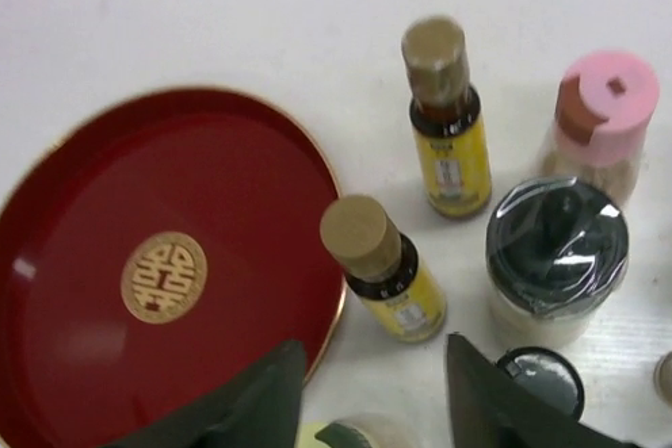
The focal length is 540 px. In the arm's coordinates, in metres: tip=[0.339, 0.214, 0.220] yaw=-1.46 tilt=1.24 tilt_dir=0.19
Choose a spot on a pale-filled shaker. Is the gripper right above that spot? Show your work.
Pale-filled shaker: pixel (556, 236)
Where the gripper would land: (455, 419)
Gap right in the image: about 0.060 m
Gap up in the image: about 0.061 m
Image right, in the arm's axes = (cos(yaw), sin(yaw)) = (cos(-1.46), sin(-1.46)) = (0.111, -0.994)
Image up, in the arm's axes = (-sin(yaw), cos(yaw)) = (0.994, 0.111)
Move = gap right * image right + gap up * image up = 0.060 * (0.111, -0.994) + 0.061 * (0.994, 0.111) = (0.067, -0.053) m
Goal = tip + move = (0.339, 0.214) + (0.067, -0.053) = (0.406, 0.161) m
Length of the move = sqrt(0.067^2 + (-0.053)^2) = 0.085 m
Lined up (within 0.02 m)? 0.085 >= 0.02, so no
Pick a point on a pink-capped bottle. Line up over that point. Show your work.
Pink-capped bottle: pixel (610, 90)
Where the gripper would land: (455, 419)
Gap right in the image: about 0.095 m
Gap up in the image: about 0.140 m
Image right, in the arm's axes = (cos(yaw), sin(yaw)) = (cos(-1.46), sin(-1.46)) = (0.111, -0.994)
Image up, in the arm's axes = (-sin(yaw), cos(yaw)) = (0.994, 0.111)
Move = gap right * image right + gap up * image up = 0.095 * (0.111, -0.994) + 0.140 * (0.994, 0.111) = (0.150, -0.079) m
Goal = tip + move = (0.339, 0.214) + (0.150, -0.079) = (0.489, 0.135) m
Length of the move = sqrt(0.150^2 + (-0.079)^2) = 0.170 m
Lined up before the move (within 0.02 m)? 0.170 >= 0.02, so no
